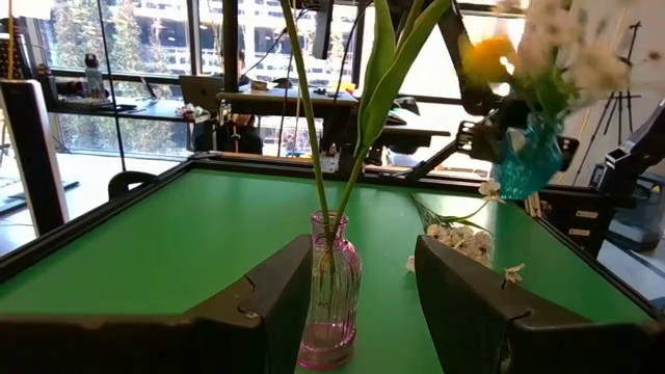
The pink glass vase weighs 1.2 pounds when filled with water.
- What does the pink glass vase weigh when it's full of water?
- 1.2 pounds
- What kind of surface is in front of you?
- A green tabletop with a dark edge.
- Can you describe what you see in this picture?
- Between my black gripper fingers, a pink glass vase holding green stems stands on a green table, with white flowers lying nearby, a teal vase of flowers held up at the right, and a bright room with large windows behind.
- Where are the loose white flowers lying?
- They are lying on the green tabletop, to the right of the pink vase.
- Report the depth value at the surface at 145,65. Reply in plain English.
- The scene depth at the surface at 145,65 is 3.0 metres.
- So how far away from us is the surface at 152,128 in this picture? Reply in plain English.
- The surface at 152,128 sits 3.0 metres from the camera.
